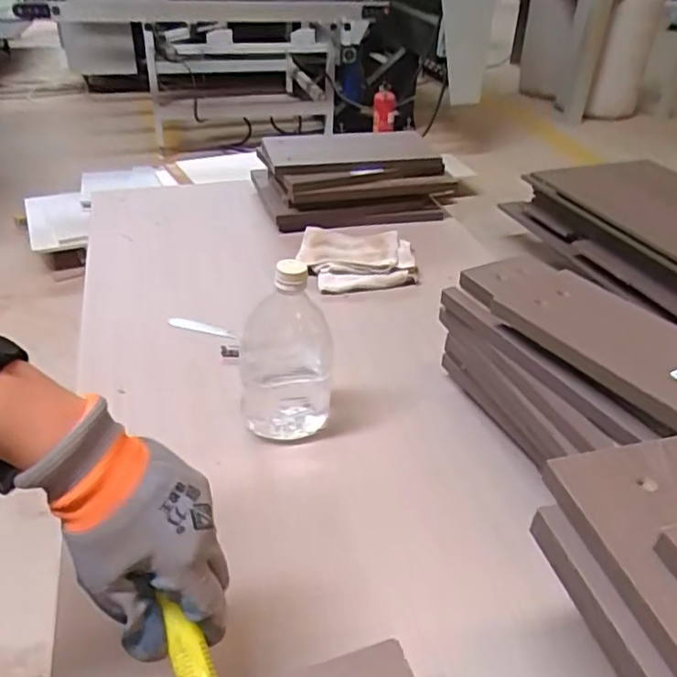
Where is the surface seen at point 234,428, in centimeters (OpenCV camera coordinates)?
(-11.3, 9.8, 67.9)

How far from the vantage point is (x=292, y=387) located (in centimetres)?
65.8

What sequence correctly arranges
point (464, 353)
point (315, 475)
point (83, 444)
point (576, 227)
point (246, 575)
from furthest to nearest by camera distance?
point (576, 227) > point (464, 353) > point (315, 475) > point (246, 575) > point (83, 444)

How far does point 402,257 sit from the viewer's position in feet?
3.254

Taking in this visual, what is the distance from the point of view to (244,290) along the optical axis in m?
1.162

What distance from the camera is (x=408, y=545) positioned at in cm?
57.0

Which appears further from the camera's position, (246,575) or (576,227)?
(576,227)

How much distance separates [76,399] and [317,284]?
1.978 ft

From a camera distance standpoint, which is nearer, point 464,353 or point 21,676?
point 464,353

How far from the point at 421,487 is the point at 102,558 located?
0.354 meters

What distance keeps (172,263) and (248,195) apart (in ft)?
0.696

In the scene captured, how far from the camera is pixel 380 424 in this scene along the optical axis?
701 millimetres

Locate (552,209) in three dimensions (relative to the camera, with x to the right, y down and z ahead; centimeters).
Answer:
(93.9, -56.9, 273.2)

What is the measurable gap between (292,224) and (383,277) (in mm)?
238

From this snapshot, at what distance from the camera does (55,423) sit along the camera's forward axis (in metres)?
0.351

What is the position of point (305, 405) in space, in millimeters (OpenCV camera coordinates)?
(-36, 72, 665)

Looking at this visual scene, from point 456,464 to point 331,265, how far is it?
0.415 meters

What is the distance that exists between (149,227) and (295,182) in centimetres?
28.8

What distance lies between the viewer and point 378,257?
1007mm

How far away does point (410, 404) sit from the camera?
73.8 cm

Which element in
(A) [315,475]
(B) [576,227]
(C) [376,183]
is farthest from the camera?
(B) [576,227]

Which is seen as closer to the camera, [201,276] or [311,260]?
[311,260]

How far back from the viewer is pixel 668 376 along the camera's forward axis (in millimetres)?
525
